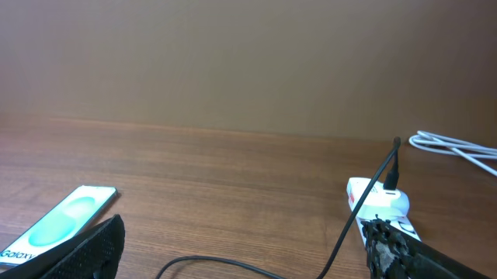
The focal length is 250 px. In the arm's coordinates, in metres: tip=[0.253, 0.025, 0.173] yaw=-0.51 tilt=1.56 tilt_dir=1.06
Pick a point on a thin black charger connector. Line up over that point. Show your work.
Thin black charger connector: pixel (392, 175)
Spot straight below the gripper: below the picture
Error right in the picture: about 0.192 m
Error up in the picture: about 0.206 m
Picture right, in the arm's axes = (cos(yaw), sin(yaw)) = (cos(-0.51), sin(-0.51)) = (0.873, -0.488)
Picture up, in the arm's axes = (-sin(yaw), cos(yaw)) = (0.488, 0.873)
Move = error right * picture right + error up * picture up = 0.192 * (0.873, -0.488) + 0.206 * (0.488, 0.873) = (0.268, 0.086) m
Goal = tip + move = (0.253, 0.025) + (0.268, 0.086) = (0.521, 0.111) m
Length of the move = sqrt(0.268^2 + 0.086^2) = 0.281 m
Already lined up (within 0.02 m)? 0.281 >= 0.02, so no
